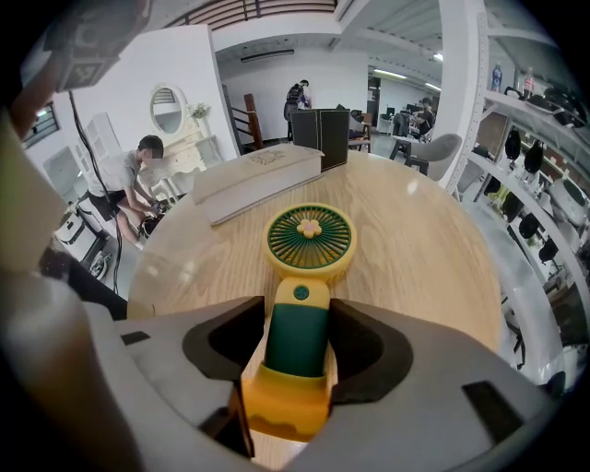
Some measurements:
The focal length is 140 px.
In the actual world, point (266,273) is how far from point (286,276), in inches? 1.7 inches
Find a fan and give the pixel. (309,242)
